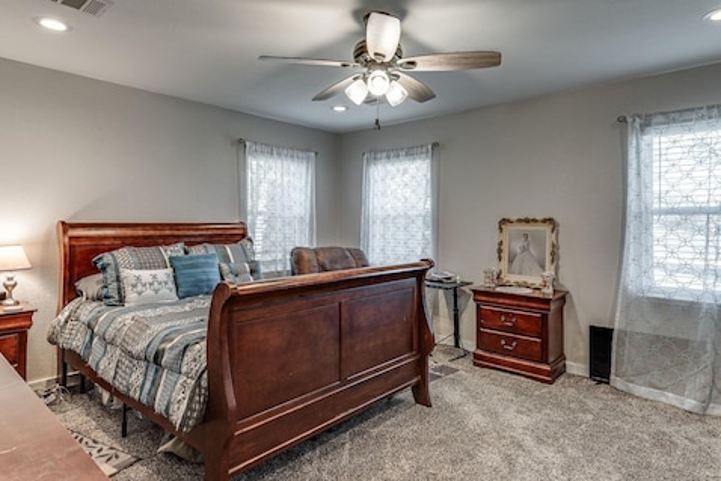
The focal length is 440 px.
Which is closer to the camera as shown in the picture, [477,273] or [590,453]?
[590,453]

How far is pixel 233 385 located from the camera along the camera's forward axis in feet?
6.71

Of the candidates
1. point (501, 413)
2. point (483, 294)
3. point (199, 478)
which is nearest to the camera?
point (199, 478)

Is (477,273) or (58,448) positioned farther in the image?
(477,273)

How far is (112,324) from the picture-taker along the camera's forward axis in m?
2.79

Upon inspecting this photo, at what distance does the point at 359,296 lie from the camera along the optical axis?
280 centimetres

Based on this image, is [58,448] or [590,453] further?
[590,453]

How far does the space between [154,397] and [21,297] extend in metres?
1.93

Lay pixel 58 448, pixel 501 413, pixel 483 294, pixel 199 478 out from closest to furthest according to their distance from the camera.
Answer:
pixel 58 448 < pixel 199 478 < pixel 501 413 < pixel 483 294

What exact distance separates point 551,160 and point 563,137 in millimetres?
220

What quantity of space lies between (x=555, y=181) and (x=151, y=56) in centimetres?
350

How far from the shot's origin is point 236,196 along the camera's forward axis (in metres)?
4.68

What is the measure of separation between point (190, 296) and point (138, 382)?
43.6 inches

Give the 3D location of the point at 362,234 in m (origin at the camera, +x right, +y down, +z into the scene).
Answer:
(0.03, -0.08, 5.48)

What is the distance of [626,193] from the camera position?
3608 millimetres

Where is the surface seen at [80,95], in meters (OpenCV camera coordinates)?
(-2.29, -1.19, 3.59)

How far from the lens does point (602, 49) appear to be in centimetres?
298

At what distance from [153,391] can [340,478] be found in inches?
42.5

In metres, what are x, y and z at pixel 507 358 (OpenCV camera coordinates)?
(1.32, 1.05, 3.98)

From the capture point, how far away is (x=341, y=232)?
19.2 ft

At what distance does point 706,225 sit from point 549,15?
6.59 feet

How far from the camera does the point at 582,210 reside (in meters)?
3.89

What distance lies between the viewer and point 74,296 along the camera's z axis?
3.50 meters
